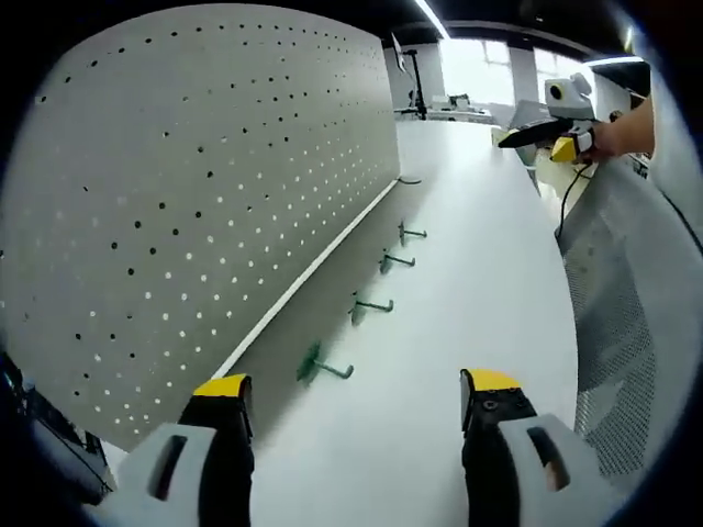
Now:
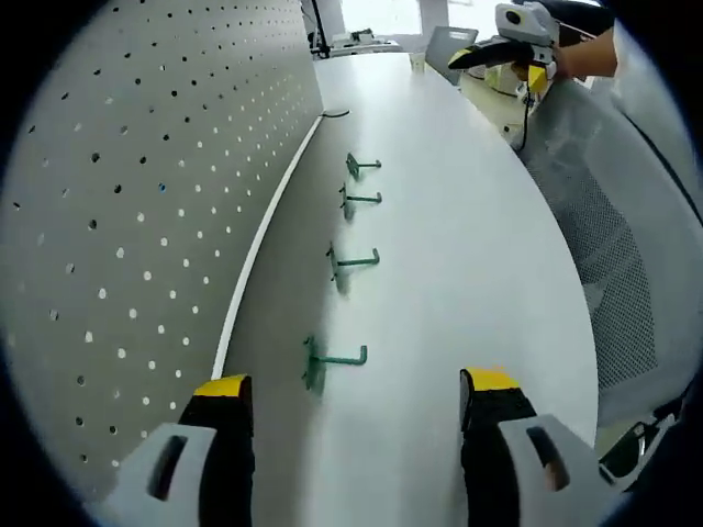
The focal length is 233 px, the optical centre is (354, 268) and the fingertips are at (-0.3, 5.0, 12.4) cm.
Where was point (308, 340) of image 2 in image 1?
[313, 348]
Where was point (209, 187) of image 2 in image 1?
[267, 230]
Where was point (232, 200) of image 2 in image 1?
[285, 245]
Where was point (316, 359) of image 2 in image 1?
[313, 362]
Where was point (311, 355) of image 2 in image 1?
[310, 358]
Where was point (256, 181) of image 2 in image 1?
[311, 234]
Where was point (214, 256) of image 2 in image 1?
[258, 282]
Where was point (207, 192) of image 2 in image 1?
[264, 234]
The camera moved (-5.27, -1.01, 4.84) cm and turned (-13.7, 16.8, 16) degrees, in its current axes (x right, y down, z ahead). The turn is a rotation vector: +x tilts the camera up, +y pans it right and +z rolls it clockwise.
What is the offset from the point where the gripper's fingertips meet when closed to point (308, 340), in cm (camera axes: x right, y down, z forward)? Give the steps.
In image 1: (313, 348)
Lens distortion: small
With the camera's turn undone = (313, 348) rotated by (13.7, -16.8, -16) degrees = (260, 312)
Parallax in x = 260 - 308 = -48 px
Pixels from centre = 260 - 354 = -94 px
Depth = (focal length * move right - pixels from centre * move ahead) / parallax = (233 * (-5.27) - (-94) * 4.84) / (-48) = (-1227.91 - (-454.96)) / (-48) = -772.95 / (-48) = 16.1 cm
Right of the camera ~ -3.4 cm
Down from the camera ~ 5.3 cm
Offset = (right, down, depth) - fingertips = (-3.4, 5.3, 16.1) - (-0.3, 5.0, 12.4) = (-3.1, 0.3, 3.7) cm
Would closing now pinch that exact spot? no
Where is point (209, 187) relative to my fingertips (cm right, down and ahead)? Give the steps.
In image 1: (267, 230)
Lens distortion: too large to triangulate
Estimated depth ~ 15.4 cm
Right of the camera ~ -11.8 cm
Down from the camera ~ -6.6 cm
Offset = (right, down, depth) - fingertips = (-11.8, -6.6, 15.4) - (-0.3, 5.0, 12.4) = (-11.5, -11.6, 3.0) cm
Would closing now pinch that exact spot? no
